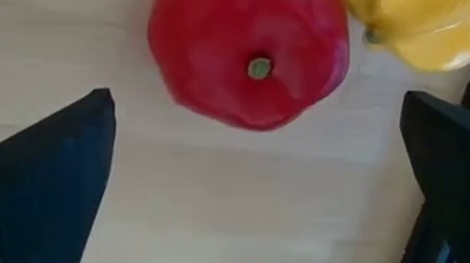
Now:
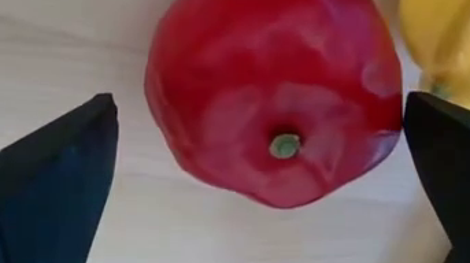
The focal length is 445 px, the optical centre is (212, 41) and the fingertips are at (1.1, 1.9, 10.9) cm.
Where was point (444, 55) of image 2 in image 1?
[373, 5]
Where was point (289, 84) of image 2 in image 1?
[260, 17]
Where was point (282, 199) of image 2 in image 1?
[260, 118]
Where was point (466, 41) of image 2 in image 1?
out of view
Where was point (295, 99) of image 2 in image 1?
[264, 29]
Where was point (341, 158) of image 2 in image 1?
[305, 77]
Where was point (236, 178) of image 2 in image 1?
[220, 101]
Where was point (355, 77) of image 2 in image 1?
[309, 10]
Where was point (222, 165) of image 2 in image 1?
[209, 91]
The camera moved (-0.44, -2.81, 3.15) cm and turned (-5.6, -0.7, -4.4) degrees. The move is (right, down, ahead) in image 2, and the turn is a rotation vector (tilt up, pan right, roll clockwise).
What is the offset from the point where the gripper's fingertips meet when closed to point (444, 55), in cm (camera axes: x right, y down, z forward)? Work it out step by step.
In image 1: (373, 5)
Lens distortion: small
With the camera's turn undone = (373, 5) rotated by (5.6, 0.7, 4.4) degrees = (385, -27)
Parallax in y = -27 − 55 = -82 px
Pixels from centre = -27 − 41 = -68 px
Depth = (focal length × move down − pixels from centre × move ahead) ÷ parallax = (445 × (-2.81) − (-68) × 3.15) ÷ (-82) = (-1250.45 − (-214.2)) ÷ (-82) = -1036.25 ÷ (-82) = 12.6 cm
Right of the camera = (x − centre x) × depth ÷ focal length = (444 − 212) × 12.6 ÷ 445 = 6.6 cm
Down from the camera = (y − centre y) × depth ÷ focal length = (55 − 41) × 12.6 ÷ 445 = 0.4 cm
From the fingertips = (right, down, depth) − fingertips = (6.6, 0.4, 12.6) − (1.1, 1.9, 10.9) = (5.5, -1.5, 1.7) cm
Between the fingers? no
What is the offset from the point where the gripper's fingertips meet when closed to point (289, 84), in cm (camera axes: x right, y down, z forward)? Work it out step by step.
In image 1: (260, 17)
Lens distortion: small
With the camera's turn undone = (260, 17) rotated by (5.6, 0.7, 4.4) degrees = (269, -23)
Parallax in y = -23 − 84 = -107 px
Pixels from centre = -23 − 41 = -64 px
Depth = (focal length × move down − pixels from centre × move ahead) ÷ parallax = (445 × (-2.81) − (-64) × 3.15) ÷ (-107) = (-1250.45 − (-201.6)) ÷ (-107) = -1048.85 ÷ (-107) = 9.8 cm
Right of the camera = (x − centre x) × depth ÷ focal length = (289 − 212) × 9.8 ÷ 445 = 1.7 cm
Down from the camera = (y − centre y) × depth ÷ focal length = (84 − 41) × 9.8 ÷ 445 = 0.9 cm
From the fingertips = (right, down, depth) − fingertips = (1.7, 0.9, 9.8) − (1.1, 1.9, 10.9) = (0.6, -1.0, -1.1) cm
Between the fingers? maybe
